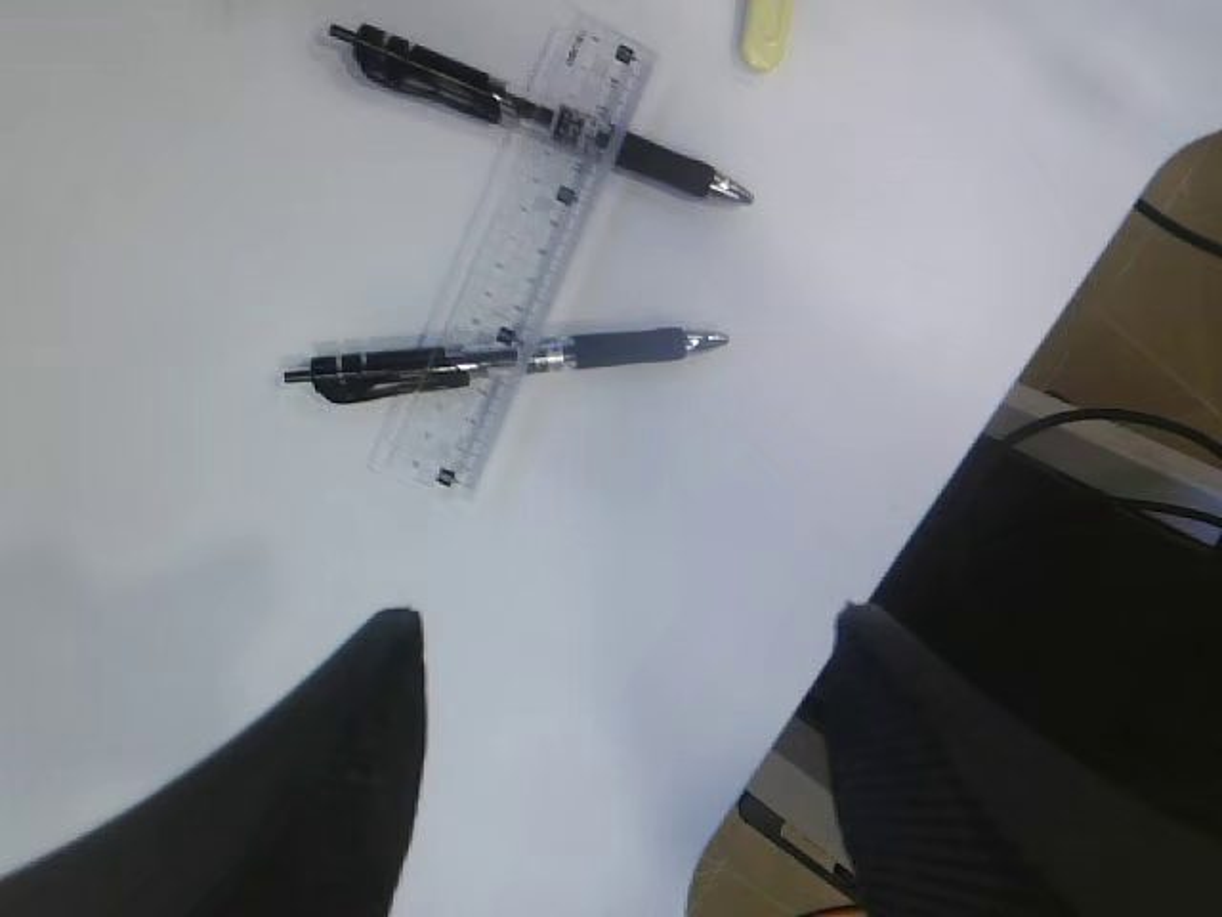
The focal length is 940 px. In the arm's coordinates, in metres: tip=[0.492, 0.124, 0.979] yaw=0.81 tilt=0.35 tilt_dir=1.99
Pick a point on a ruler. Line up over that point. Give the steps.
Ruler: at (440, 434)
Going straight down, the gripper lands at: (538, 493)
Gap right in the image ≈ -0.033 m
Gap up in the image ≈ 0.021 m
Image right, in the arm's axes = (cos(yaw), sin(yaw)) = (cos(0.81), sin(0.81)) = (0.689, 0.724)
Image up, in the arm's axes = (-sin(yaw), cos(yaw)) = (-0.724, 0.689)
Move = gap right × image right + gap up × image up = -0.033 × (0.689, 0.724) + 0.021 × (-0.724, 0.689) = (-0.038, -0.009) m
New position = tip + move = (0.492, 0.124) + (-0.038, -0.009) = (0.454, 0.115) m
Distance to move = √((-0.038)² + (-0.009)²) = 0.039 m
Lined up before moving (within 0.02 m)? 0.039 ≥ 0.02, so no
